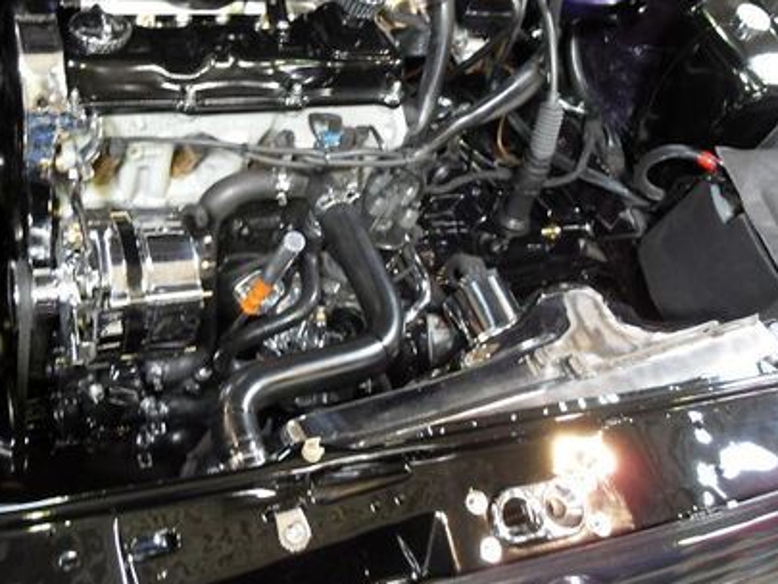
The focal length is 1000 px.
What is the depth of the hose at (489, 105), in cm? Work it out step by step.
Edges: (423, 154), (544, 67)
Actual size ≈ 16.7 cm
Size in the image = √((544 - 423)² + (154 - 67)²) = 149 px
Depth = focal length × actual size / size in the image = 1000 × 16.7 / 149 = 112.1 cm
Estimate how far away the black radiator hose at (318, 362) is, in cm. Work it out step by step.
Edges: (361, 223), (230, 468)
Actual size ≈ 29.0 cm
Size in the image = √((361 - 230)² + (468 - 223)²) = 278 px
Depth = focal length × actual size / size in the image = 1000 × 29.0 / 278 = 104.3 cm
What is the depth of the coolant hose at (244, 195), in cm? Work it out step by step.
Edges: (191, 222), (306, 179)
Actual size ≈ 13.2 cm
Size in the image = √((306 - 191)² + (222 - 179)²) = 123 px
Depth = focal length × actual size / size in the image = 1000 × 13.2 / 123 = 107.3 cm
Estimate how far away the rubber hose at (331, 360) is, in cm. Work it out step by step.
Edges: (363, 226), (230, 468)
Actual size ≈ 28.9 cm
Size in the image = √((363 - 230)² + (468 - 226)²) = 276 px
Depth = focal length × actual size / size in the image = 1000 × 28.9 / 276 = 104.7 cm
